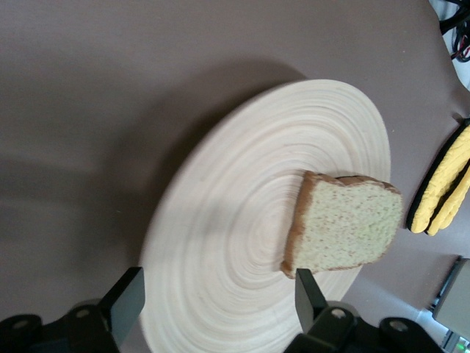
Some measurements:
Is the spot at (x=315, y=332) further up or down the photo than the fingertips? down
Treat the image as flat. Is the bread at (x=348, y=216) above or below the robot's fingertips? above
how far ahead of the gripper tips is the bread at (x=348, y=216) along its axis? 5.9 inches
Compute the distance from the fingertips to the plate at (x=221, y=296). 4.6 inches
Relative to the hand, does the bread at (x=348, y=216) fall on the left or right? right
